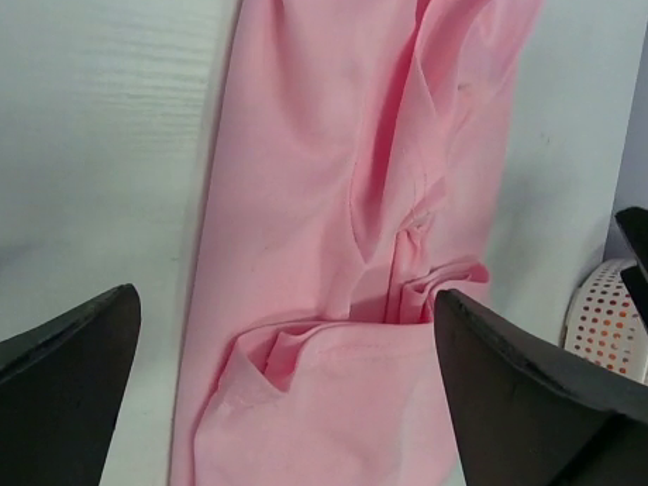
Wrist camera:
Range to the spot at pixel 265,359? 244 mm
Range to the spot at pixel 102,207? 176 mm
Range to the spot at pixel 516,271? 481 mm
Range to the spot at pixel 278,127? 222 mm
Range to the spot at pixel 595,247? 667 mm
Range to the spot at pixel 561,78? 459 mm
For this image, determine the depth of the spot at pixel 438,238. 350 mm
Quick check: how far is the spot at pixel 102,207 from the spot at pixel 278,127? 79 mm
